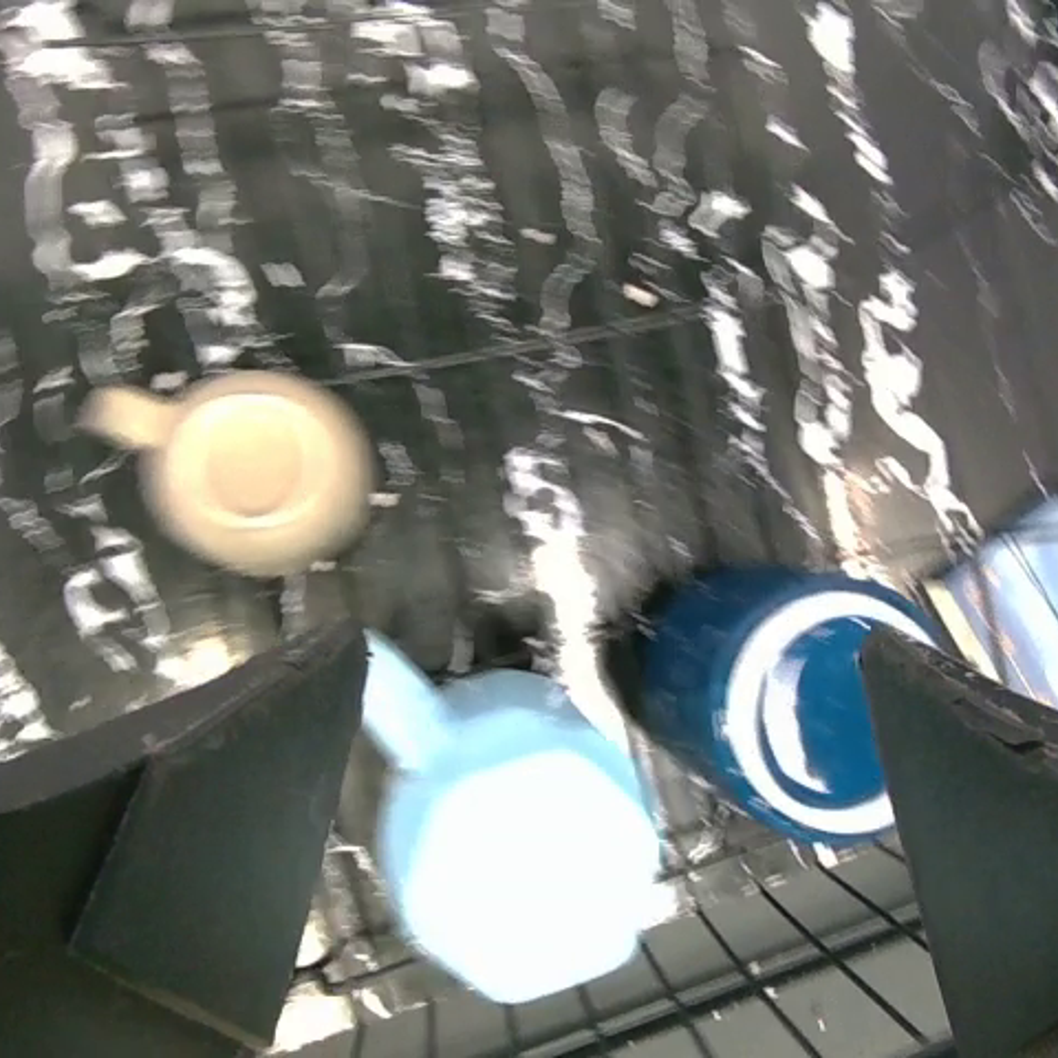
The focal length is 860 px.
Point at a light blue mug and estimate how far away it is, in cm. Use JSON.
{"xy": [519, 838], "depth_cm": 21.0}
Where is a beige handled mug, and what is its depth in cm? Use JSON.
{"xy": [254, 461], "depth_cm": 25.3}
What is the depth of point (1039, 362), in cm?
40.4
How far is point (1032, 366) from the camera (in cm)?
40.3
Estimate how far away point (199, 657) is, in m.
0.320
